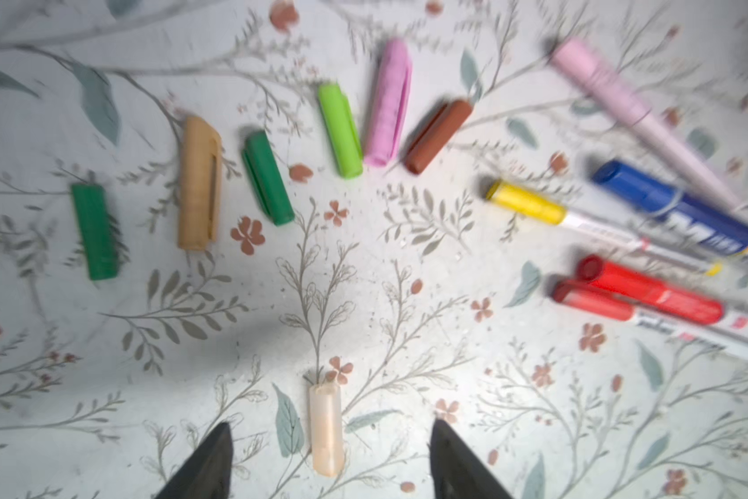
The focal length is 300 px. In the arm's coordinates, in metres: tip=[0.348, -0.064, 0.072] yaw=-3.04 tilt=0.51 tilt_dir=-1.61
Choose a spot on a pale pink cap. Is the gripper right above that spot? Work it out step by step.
Pale pink cap: pixel (396, 65)
Where the gripper would land: (317, 380)
Error right in the image ≈ 0.038 m
Error up in the image ≈ 0.146 m
Image right, in the arm's axes = (cos(yaw), sin(yaw)) = (cos(-3.04), sin(-3.04)) = (-0.995, -0.101)
Image up, in the arm's axes = (-sin(yaw), cos(yaw)) = (0.101, -0.995)
Move = error right × image right + error up × image up = 0.038 × (-0.995, -0.101) + 0.146 × (0.101, -0.995) = (-0.023, -0.149) m
Target = tip + move = (0.348, -0.064) + (-0.023, -0.149) = (0.325, -0.213) m
Length of the move = √((-0.023)² + (-0.149)²) = 0.151 m
Lined up (within 0.02 m)? 0.151 ≥ 0.02, so no
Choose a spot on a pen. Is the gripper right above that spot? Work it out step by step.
Pen: pixel (511, 197)
Where the gripper would land: (317, 380)
Error right in the image ≈ 0.099 m
Error up in the image ≈ 0.087 m
Image right, in the arm's axes = (cos(yaw), sin(yaw)) = (cos(-3.04), sin(-3.04)) = (-0.995, -0.101)
Image up, in the arm's axes = (-sin(yaw), cos(yaw)) = (0.101, -0.995)
Move = error right × image right + error up × image up = 0.099 × (-0.995, -0.101) + 0.087 × (0.101, -0.995) = (-0.090, -0.097) m
Target = tip + move = (0.348, -0.064) + (-0.090, -0.097) = (0.258, -0.161) m
Length of the move = √((-0.090)² + (-0.097)²) = 0.132 m
Lined up (within 0.02 m)? 0.132 ≥ 0.02, so no
